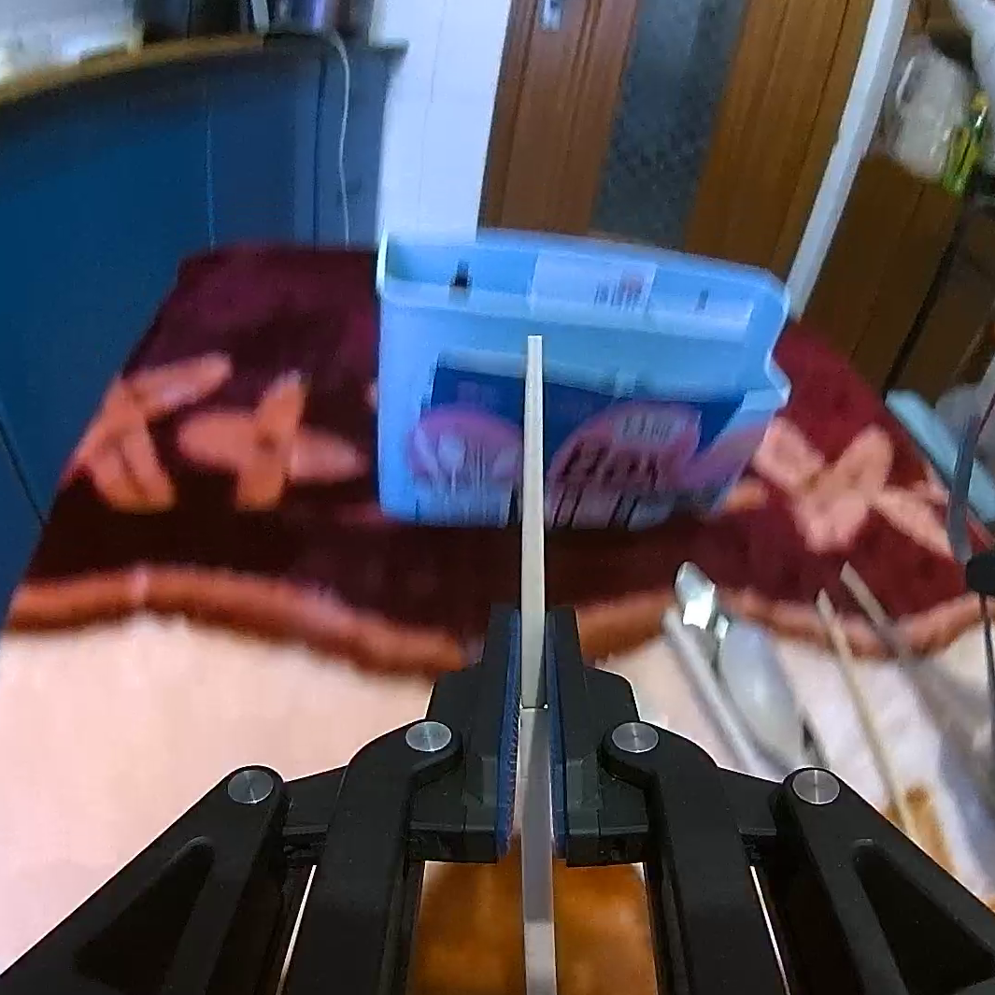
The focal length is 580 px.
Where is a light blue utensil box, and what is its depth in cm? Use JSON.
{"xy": [667, 388], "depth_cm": 21.0}
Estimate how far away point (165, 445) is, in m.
0.267
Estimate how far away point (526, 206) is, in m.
1.406
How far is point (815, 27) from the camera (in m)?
0.978
